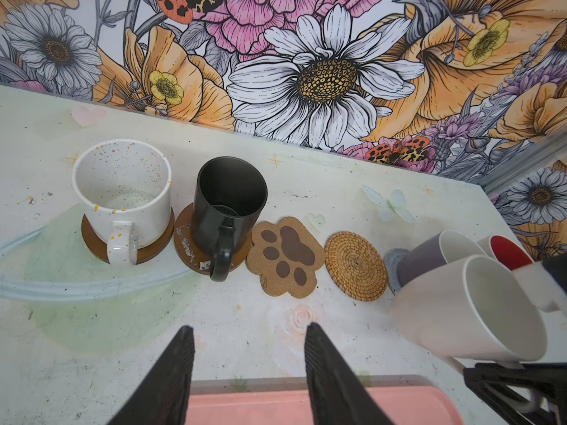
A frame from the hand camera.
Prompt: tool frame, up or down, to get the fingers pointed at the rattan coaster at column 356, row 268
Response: down

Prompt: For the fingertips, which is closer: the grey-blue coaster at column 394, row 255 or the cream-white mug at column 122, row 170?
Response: cream-white mug

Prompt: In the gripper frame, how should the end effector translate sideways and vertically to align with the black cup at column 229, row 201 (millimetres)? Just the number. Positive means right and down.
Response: [-26, 65]

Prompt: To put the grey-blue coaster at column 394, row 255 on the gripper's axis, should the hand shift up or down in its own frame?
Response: down

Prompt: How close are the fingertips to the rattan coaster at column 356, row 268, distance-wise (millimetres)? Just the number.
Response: 333

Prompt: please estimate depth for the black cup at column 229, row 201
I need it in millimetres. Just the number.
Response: 343

